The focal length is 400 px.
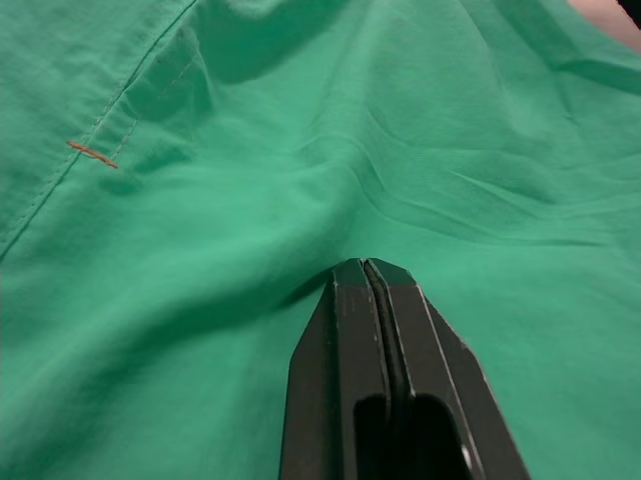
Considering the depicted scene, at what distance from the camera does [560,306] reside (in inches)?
3.68

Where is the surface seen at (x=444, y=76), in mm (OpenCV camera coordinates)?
(41, -54, 128)

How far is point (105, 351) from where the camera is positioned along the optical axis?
0.219 ft

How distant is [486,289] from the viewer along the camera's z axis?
0.10 metres

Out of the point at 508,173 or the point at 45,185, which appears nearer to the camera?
the point at 45,185

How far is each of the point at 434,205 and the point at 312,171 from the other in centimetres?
3.6

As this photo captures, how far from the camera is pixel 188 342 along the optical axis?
75 mm

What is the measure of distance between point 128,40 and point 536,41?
0.14 metres

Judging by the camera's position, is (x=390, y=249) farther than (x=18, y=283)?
Yes

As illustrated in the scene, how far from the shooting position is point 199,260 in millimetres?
80

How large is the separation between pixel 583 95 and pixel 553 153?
0.107 ft

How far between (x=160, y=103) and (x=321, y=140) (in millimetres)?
42

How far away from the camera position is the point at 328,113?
0.370ft

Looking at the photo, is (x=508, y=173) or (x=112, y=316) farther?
(x=508, y=173)

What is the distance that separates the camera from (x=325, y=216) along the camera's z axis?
0.302ft

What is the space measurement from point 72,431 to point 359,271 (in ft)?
0.18

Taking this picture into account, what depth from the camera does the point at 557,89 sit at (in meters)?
0.14

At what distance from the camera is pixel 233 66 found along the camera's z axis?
0.379 ft

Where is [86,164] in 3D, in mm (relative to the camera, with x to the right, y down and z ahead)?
(-50, -16, 84)

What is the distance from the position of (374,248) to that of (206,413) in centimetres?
5.4

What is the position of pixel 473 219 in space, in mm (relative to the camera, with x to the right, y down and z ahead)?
(43, -6, 111)
